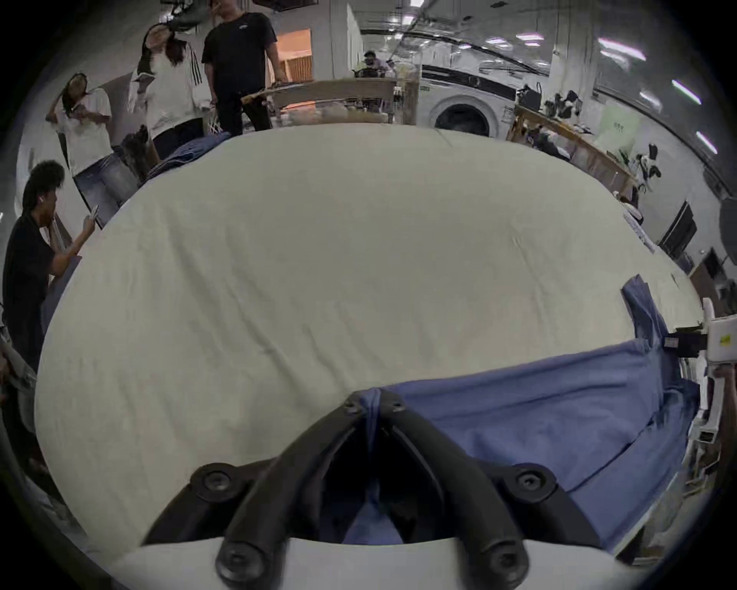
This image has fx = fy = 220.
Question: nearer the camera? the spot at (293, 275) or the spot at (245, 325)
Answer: The spot at (245, 325).

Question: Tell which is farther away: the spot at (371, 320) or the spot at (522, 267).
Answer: The spot at (522, 267).

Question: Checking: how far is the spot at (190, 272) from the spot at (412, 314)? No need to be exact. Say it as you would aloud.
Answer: Twenty-four centimetres.

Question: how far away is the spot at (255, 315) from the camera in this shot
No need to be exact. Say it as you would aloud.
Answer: Seventeen centimetres.

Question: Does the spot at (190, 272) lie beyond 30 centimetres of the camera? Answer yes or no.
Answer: No.

